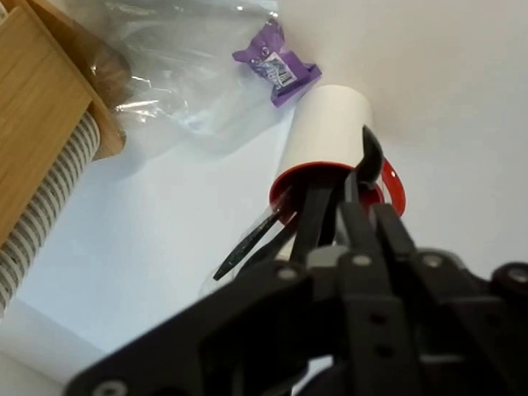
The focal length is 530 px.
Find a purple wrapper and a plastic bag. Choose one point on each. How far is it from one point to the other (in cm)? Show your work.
Purple wrapper: at (275, 63), depth ≈ 42.5 cm
Plastic bag: at (175, 9), depth ≈ 42.0 cm
Offset in the image plane ≈ 8.9 cm
Depth offset = 42.5 - 42.0 = 0.5 cm
Distance = sqrt(offset in the image plane^2 + depth offset^2) = sqrt(8.9^2 + 0.5^2) = 8.9 cm
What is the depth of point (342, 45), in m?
0.432
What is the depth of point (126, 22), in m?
0.433
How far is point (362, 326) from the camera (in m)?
0.095
